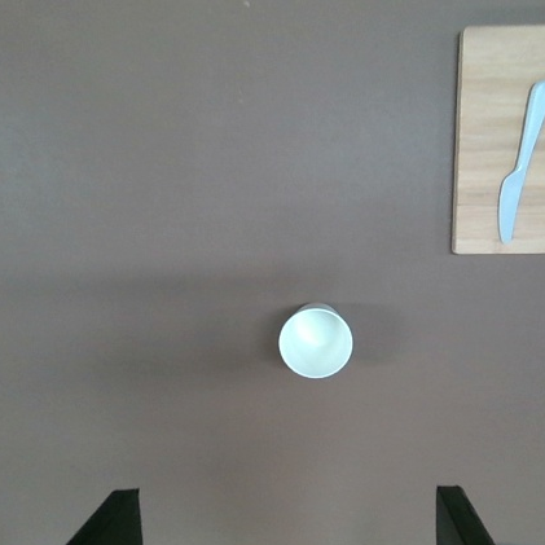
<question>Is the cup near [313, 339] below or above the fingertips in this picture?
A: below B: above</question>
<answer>B</answer>
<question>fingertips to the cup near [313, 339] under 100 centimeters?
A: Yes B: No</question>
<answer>A</answer>
